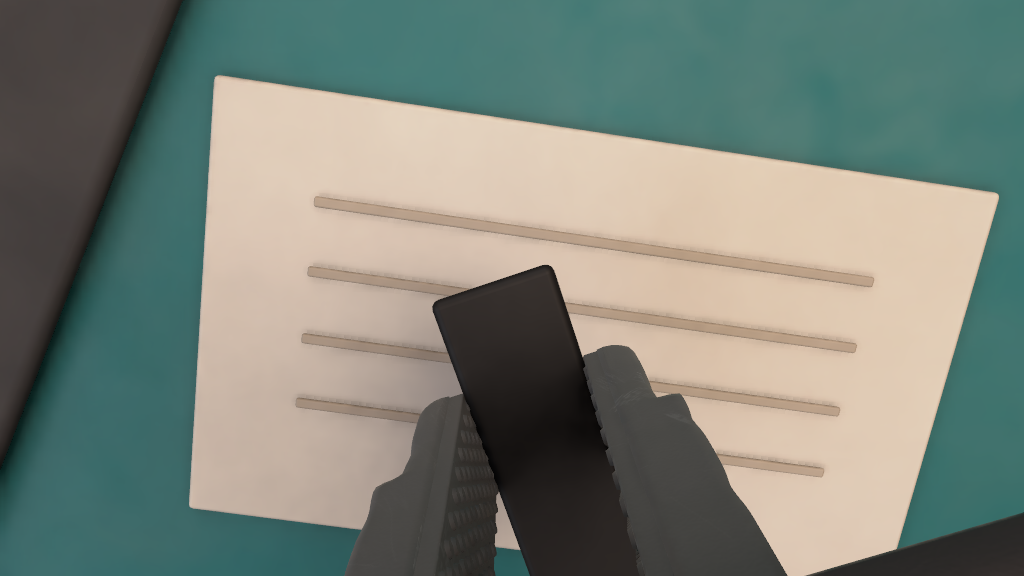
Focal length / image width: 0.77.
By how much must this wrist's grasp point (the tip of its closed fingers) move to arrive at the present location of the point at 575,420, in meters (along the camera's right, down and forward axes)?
(0.008, -0.001, -0.004)

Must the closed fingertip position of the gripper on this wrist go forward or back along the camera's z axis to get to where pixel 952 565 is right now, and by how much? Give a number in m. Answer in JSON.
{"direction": "back", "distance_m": 0.118}

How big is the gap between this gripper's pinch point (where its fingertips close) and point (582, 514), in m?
0.024

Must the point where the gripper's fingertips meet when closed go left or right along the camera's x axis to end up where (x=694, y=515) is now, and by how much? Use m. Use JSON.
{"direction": "right", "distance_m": 0.017}

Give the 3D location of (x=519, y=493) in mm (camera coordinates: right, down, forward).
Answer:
(2, 47, 182)

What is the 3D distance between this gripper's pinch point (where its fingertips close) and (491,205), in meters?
0.067

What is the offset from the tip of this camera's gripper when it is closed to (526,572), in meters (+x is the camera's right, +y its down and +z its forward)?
(-0.002, 0.060, 0.070)

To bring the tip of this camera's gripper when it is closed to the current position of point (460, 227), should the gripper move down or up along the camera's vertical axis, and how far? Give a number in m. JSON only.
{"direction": "up", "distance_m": 0.047}

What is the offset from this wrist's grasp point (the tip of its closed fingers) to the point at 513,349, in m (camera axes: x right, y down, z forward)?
(-0.006, -0.017, -0.008)

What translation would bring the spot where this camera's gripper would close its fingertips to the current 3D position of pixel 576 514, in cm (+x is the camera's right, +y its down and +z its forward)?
(0.9, 2.2, 0.1)

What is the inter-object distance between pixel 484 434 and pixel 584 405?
23 millimetres

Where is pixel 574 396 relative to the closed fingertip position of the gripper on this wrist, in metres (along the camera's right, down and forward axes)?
(0.008, -0.006, -0.005)

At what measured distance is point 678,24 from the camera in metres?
0.215

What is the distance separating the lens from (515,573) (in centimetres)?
25.3

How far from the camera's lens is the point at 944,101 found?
0.220 m

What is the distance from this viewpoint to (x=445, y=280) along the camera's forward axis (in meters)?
0.227

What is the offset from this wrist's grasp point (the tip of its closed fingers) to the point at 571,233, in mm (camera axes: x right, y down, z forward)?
(10, -46, 41)

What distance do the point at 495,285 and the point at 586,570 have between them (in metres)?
0.072

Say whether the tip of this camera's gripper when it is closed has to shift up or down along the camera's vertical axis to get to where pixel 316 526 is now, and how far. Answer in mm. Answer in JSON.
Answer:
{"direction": "down", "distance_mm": 44}
